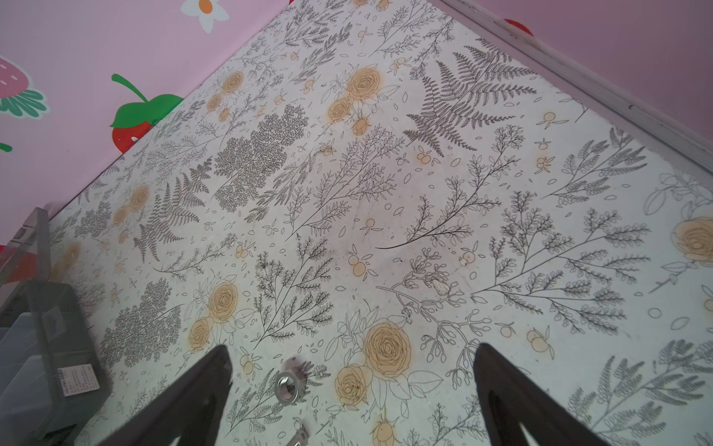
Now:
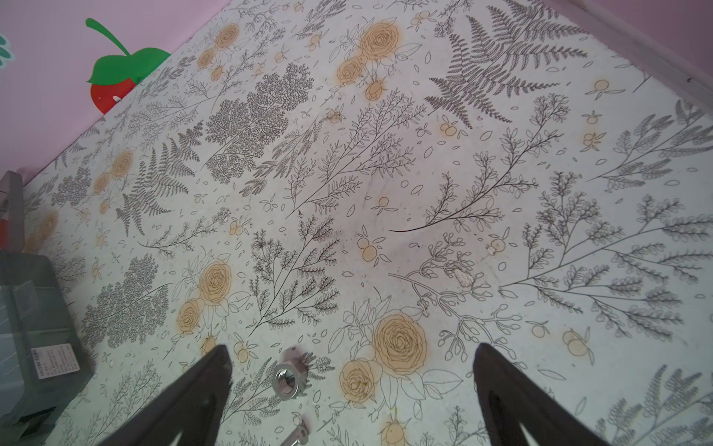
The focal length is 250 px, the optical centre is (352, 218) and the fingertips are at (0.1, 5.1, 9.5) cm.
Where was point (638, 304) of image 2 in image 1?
[588, 304]
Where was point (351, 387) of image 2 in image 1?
[345, 391]
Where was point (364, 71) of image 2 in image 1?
[351, 110]
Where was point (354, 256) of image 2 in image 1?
[346, 272]
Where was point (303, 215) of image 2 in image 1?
[301, 237]
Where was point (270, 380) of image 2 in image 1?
[273, 389]
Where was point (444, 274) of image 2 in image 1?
[424, 285]
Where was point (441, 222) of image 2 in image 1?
[420, 239]
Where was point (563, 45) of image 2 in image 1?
[517, 84]
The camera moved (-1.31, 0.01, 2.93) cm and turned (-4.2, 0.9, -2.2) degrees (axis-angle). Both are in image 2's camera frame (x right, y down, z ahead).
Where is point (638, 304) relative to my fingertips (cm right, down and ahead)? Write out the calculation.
Same point in image 1: (588, 304)
Lens distortion: small
Without the rotation = (588, 304) rotated by (4.2, -0.9, 2.2) degrees = (572, 291)
Shift in x = 572 − 638 = -66 px
Pixels from centre = 572 − 352 = 220 px
Depth = (focal length × move right − pixels from centre × move ahead) / shift = (250 × (-1.31) − 220 × 2.93) / (-66) = (-327.5 − 644.6) / (-66) = -972.1 / (-66) = 14.7 cm
Right of the camera ≈ 16.9 cm
Down from the camera ≈ 4.8 cm
From the fingertips = (right, down, depth) − fingertips = (16.9, 4.8, 14.7) − (0.1, 5.1, 9.5) = (16.8, -0.3, 5.2) cm
Would closing now pinch that exact spot? no
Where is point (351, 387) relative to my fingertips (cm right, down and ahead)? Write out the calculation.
Same point in image 1: (345, 391)
Lens distortion: small
Without the rotation = (345, 391) rotated by (4.2, -0.9, 2.2) degrees = (335, 365)
Shift in y = 365 − 387 = -22 px
Pixels from centre = 365 − 218 = 147 px
Depth = (focal length × move down − pixels from centre × move ahead) / shift = (250 × 0.01 − 147 × 2.93) / (-22) = (2.5 − 430.71) / (-22) = -428.21 / (-22) = 19.5 cm
Right of the camera ≈ 0.0 cm
Down from the camera ≈ 12.3 cm
From the fingertips = (right, down, depth) − fingertips = (0.0, 12.3, 19.5) − (0.1, 5.1, 9.5) = (-0.1, 7.2, 10.0) cm
Would closing now pinch that exact spot? no
